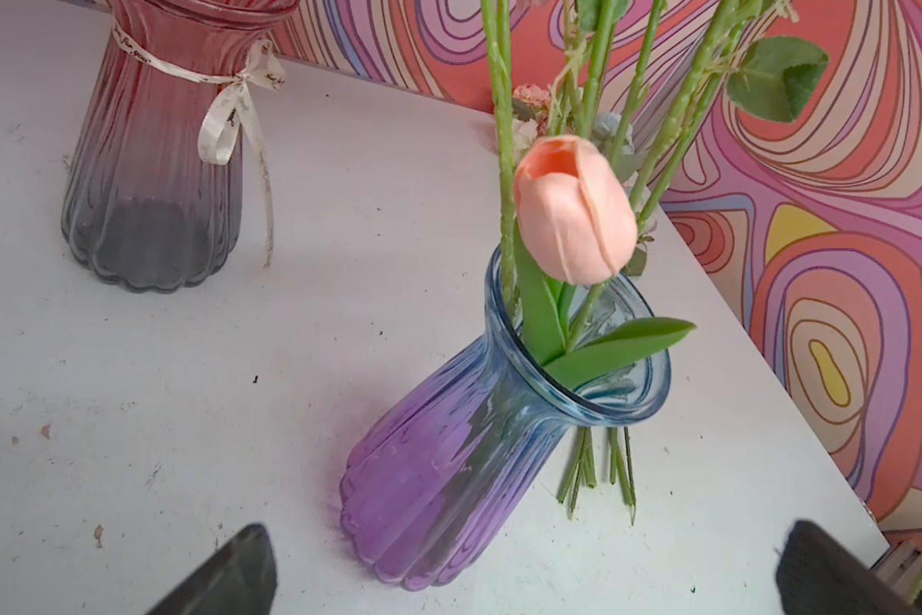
When the peach tulip at (578, 223) is moved to the reddish vase at (139, 223), does it go right or left in the photo?
(A) left
(B) right
A
Based on the photo, is the peach tulip at (578, 223) narrow enough to grip with fingers that open to 2 cm?
(A) Yes
(B) No
B
Is the peach tulip at (578, 223) farther from the camera than the reddish vase at (139, 223)? Select farther if so, closer if not.
(A) closer
(B) farther
A
